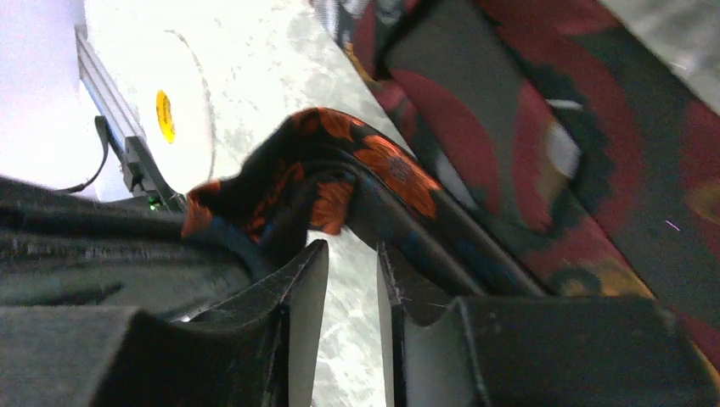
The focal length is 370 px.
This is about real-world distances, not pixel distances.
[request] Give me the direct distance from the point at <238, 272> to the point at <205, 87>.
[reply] 0.174 meters
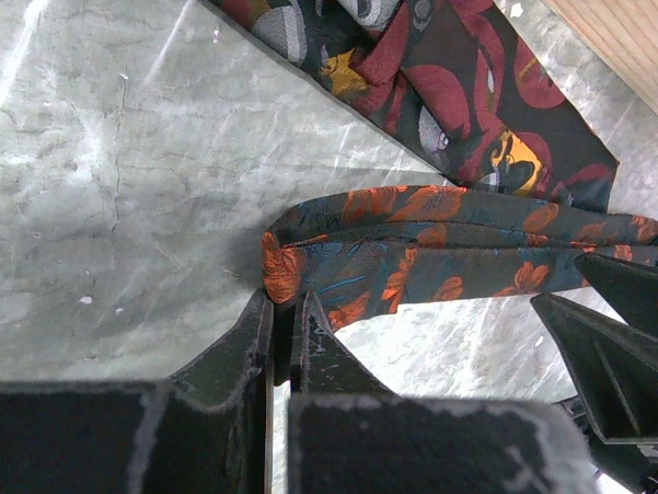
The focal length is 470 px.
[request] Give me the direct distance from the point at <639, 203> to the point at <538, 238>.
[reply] 0.162 meters
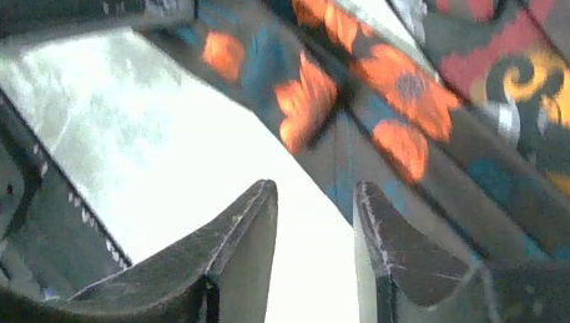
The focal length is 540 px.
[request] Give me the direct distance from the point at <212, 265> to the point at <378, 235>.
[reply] 0.031 meters
